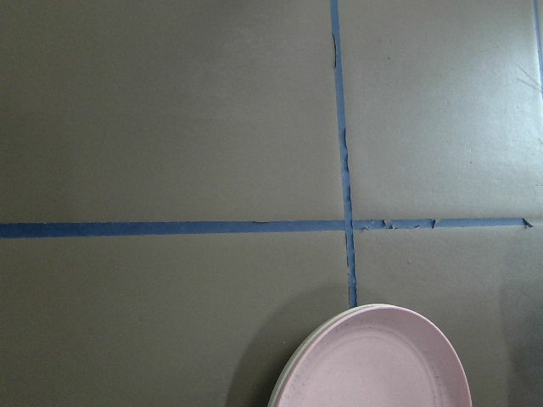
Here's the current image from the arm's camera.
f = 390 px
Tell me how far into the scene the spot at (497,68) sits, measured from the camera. Close to 55.0 cm.
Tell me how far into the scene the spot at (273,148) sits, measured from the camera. Close to 36.2 cm.
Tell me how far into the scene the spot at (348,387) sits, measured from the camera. Close to 35.8 cm.
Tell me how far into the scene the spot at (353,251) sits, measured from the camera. Close to 39.4 cm.
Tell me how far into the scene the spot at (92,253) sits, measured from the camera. Close to 28.1 cm.
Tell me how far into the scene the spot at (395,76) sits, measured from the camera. Close to 44.9 cm.
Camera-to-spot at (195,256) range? Depth: 31.7 cm.
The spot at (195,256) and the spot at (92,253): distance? I get 7.5 cm.
